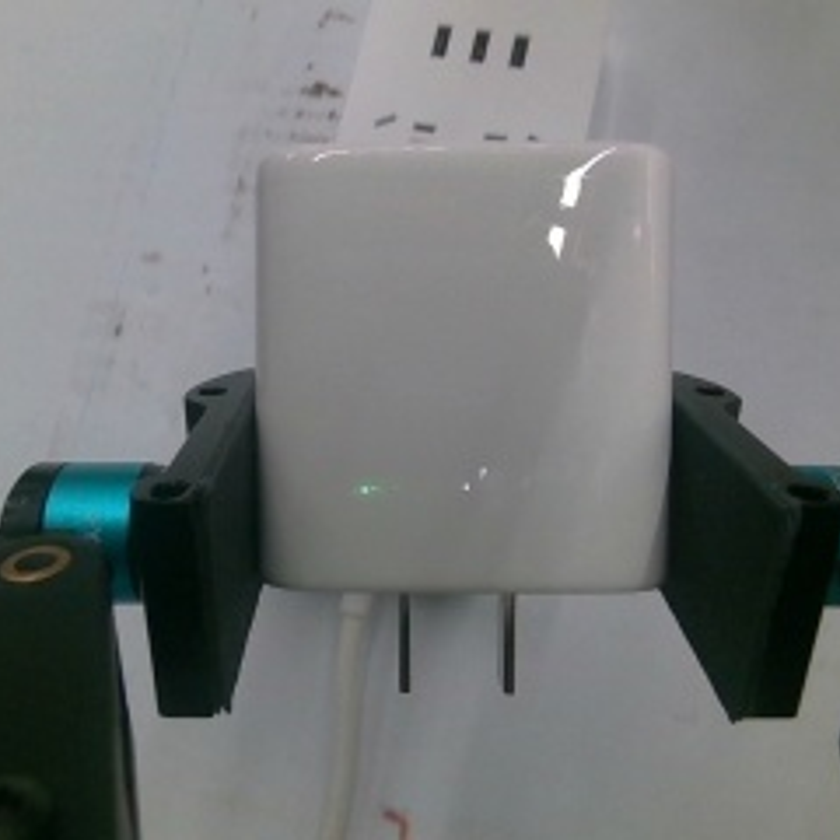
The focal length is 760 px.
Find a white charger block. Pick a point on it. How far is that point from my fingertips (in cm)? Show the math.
Where the fingertips would meet: pixel (450, 470), depth: about 11.4 cm
White charger block: pixel (463, 397), depth: about 8.8 cm
Ahead = object depth - fingertip depth = 8.8 - 11.4 = -2.6 cm
Right of the fingertips: about -0.1 cm
Down from the fingertips: about -1.0 cm
Total distance = sqrt(ahead^2 + right^2 + down^2) = sqrt((-2.6)^2 + (-0.1)^2 + (-1.0)^2) = 2.8 cm
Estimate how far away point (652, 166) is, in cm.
8.5
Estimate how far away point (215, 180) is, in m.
0.312
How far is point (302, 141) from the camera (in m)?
0.310
